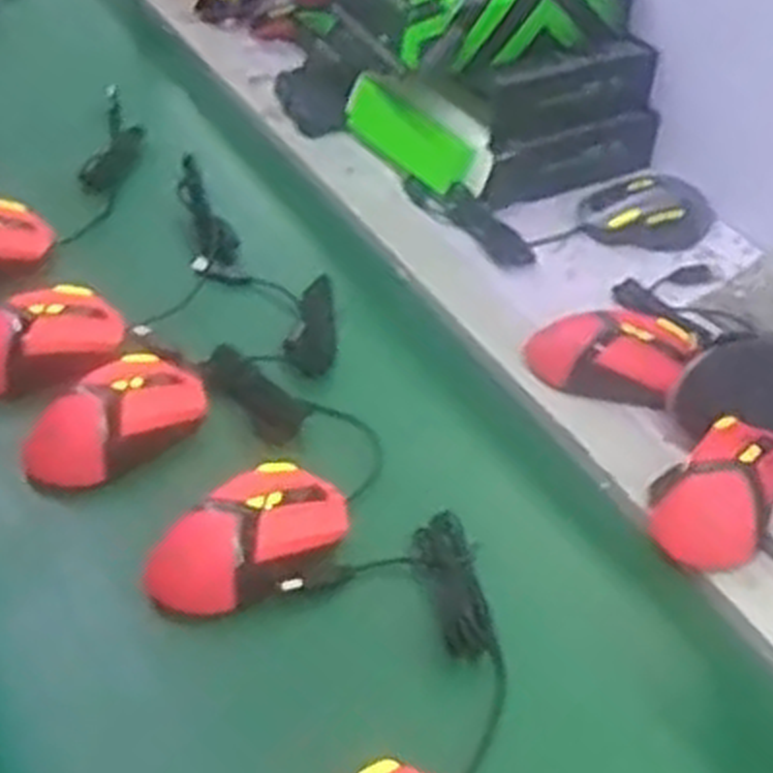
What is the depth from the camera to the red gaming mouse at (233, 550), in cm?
65.7
